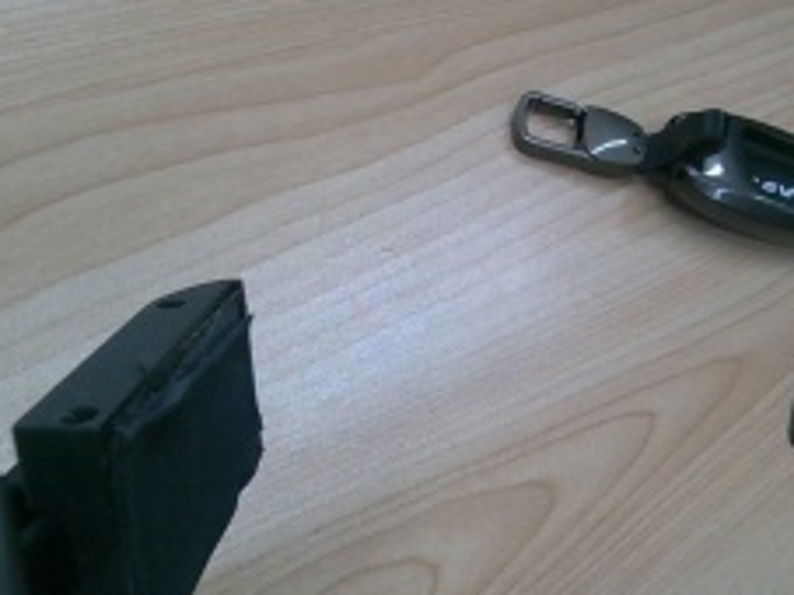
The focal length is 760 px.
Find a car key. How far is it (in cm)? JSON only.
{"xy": [760, 180], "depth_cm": 24.0}
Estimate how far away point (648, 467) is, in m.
0.20
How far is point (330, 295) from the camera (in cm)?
18.9
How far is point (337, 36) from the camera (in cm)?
22.4
